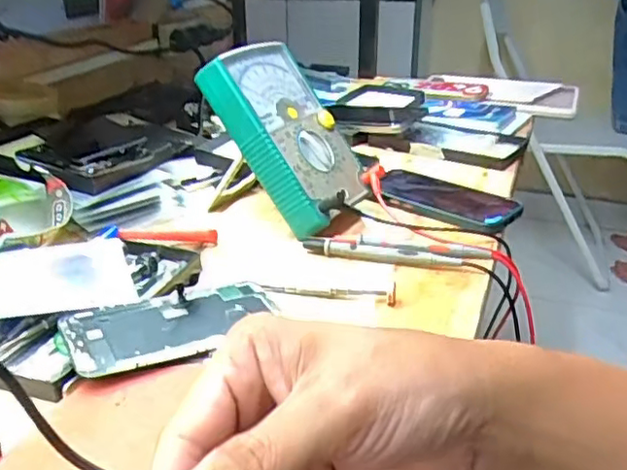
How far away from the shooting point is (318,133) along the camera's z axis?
59.3 cm

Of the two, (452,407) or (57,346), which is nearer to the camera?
(452,407)

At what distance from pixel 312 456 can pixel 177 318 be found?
0.815 ft

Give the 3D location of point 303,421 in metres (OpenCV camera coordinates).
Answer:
(-0.003, 0.055, 0.190)

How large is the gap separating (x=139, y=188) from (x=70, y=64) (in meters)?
0.41

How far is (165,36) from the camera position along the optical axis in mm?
1100

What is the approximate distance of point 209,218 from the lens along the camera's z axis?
24.48 inches

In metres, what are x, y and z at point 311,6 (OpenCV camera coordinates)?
(-0.008, -0.930, 2.604)

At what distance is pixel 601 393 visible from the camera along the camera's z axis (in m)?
0.24

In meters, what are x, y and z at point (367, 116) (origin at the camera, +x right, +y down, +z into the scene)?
(0.069, -0.152, 0.817)

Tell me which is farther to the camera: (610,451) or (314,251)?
(314,251)

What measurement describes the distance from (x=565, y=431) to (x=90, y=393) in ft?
0.82

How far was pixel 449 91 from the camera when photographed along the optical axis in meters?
1.00

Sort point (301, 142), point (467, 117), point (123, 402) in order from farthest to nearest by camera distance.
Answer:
point (467, 117) → point (301, 142) → point (123, 402)

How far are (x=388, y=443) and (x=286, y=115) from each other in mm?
415

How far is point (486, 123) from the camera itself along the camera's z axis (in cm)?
83.9

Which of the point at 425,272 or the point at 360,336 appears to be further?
the point at 425,272

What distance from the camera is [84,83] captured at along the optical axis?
0.93 metres

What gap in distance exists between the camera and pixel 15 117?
711mm

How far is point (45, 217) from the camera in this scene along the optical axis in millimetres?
566

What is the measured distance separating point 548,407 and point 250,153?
37.4 cm

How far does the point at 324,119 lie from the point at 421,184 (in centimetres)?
12.5

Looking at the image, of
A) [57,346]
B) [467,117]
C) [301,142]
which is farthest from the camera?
[467,117]
